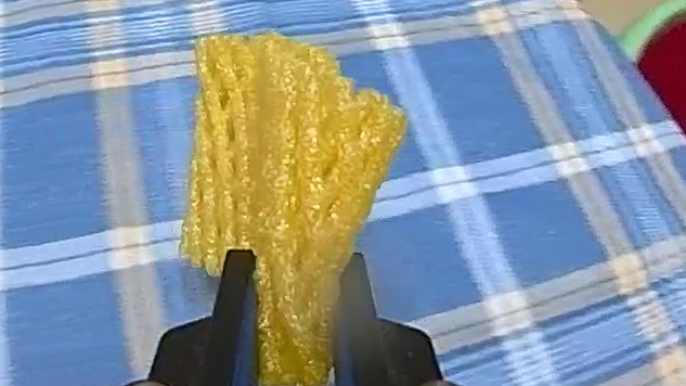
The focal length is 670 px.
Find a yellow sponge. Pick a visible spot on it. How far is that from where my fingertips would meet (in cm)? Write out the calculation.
Where the fingertips would meet: pixel (301, 274), depth ≈ 13.1 cm
Yellow sponge: pixel (289, 158), depth ≈ 14.2 cm
Ahead = object depth - fingertip depth = 14.2 - 13.1 = 1.1 cm
Right of the fingertips ≈ -0.3 cm
Down from the fingertips ≈ -2.2 cm
Straight-line distance = √(ahead² + right² + down²) = √(1.1² + (-0.3)² + (-2.2)²) = 2.5 cm
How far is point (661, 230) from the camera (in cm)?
20.7
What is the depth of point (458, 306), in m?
0.186
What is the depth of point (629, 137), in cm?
23.2
